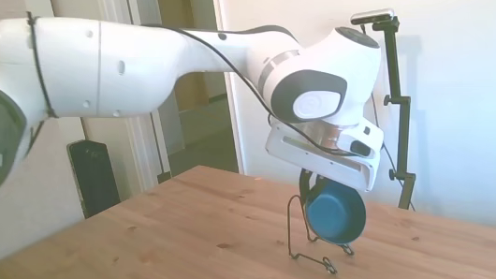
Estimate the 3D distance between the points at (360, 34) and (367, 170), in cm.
21.9
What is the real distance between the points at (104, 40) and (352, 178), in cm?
43.5
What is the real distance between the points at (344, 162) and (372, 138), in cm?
6.5
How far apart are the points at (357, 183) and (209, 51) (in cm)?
32.6
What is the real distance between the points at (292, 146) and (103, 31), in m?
0.365
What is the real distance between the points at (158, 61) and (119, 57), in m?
0.044
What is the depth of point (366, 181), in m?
0.605
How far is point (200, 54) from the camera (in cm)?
52.5
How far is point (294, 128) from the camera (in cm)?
61.9
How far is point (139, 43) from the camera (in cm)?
39.7
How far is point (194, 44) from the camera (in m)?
0.509
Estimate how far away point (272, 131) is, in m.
0.641
